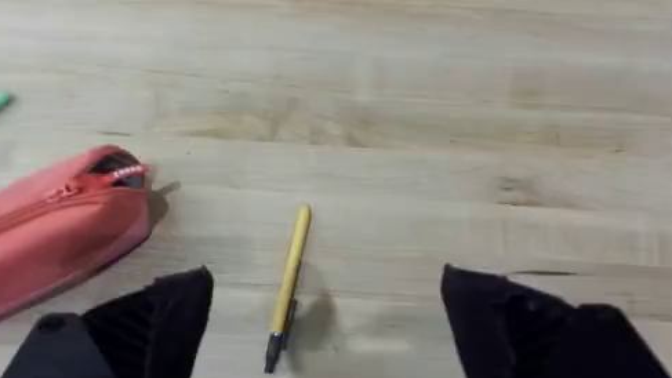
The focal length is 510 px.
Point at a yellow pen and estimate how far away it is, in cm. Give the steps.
Location: (287, 282)
Opposite edges: (269, 372), (308, 206)
Apparent size = √((308 - 269)² + (372 - 206)²) = 171 px
Real size ≈ 14.6 cm
Depth = focal length · real size / apparent size = 510 · 14.6 / 171 = 43.5 cm
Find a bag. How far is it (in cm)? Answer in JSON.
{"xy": [14, 242], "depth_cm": 37.7}
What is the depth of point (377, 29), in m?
0.480
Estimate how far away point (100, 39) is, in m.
0.489
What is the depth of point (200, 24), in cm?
48.8
